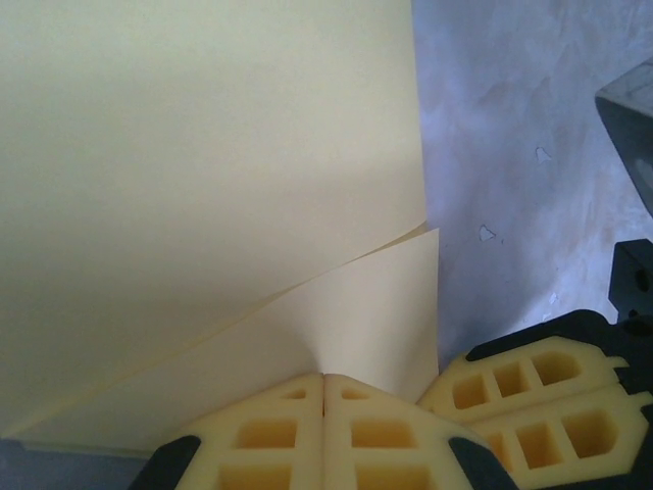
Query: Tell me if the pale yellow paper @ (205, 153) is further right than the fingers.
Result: no
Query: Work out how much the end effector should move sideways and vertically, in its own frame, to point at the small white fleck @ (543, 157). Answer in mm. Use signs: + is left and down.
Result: -92, -33
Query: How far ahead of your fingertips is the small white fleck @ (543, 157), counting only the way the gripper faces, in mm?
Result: 97
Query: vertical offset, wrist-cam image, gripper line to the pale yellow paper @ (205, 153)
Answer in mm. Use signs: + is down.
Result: -56
